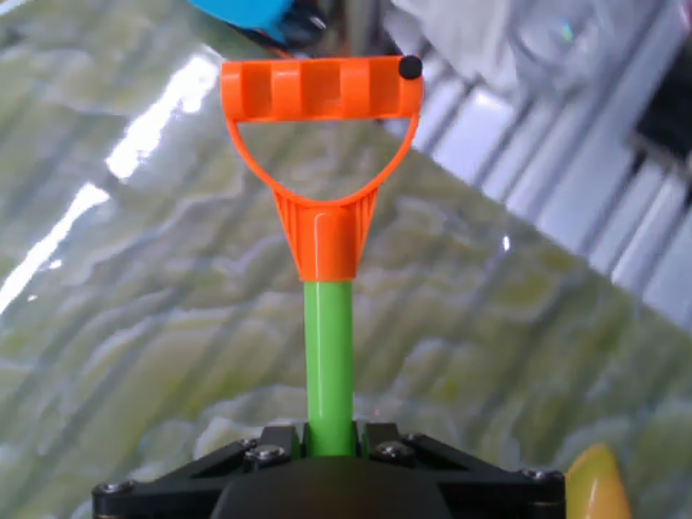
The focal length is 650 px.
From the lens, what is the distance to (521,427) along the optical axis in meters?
0.40

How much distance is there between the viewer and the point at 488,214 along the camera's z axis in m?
0.42

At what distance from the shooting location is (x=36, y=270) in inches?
16.21

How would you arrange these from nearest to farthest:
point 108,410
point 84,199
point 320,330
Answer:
point 320,330, point 108,410, point 84,199

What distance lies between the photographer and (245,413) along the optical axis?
397mm

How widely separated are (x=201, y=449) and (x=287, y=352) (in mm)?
76

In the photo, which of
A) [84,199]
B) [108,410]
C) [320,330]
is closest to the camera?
[320,330]

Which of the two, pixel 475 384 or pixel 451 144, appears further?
pixel 451 144

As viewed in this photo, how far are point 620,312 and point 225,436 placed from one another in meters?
0.26

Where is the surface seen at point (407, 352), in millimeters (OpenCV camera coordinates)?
(38, 58, 406)

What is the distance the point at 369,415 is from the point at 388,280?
85 mm

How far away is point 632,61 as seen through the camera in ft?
1.47

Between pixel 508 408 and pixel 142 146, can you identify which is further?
pixel 142 146

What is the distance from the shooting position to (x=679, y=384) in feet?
1.33

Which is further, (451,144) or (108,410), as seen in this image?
(451,144)

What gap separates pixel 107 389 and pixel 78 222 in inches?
4.27

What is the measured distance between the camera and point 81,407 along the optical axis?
39.6cm

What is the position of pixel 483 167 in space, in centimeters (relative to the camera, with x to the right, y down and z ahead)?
(9.1, -6.1, 43.3)

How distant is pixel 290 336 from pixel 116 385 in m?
0.11

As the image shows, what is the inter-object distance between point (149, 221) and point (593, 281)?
287 mm

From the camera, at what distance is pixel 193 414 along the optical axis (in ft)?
1.30

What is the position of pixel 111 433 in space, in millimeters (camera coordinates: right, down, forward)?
(-141, 104, 393)

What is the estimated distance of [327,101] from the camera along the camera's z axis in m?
0.15
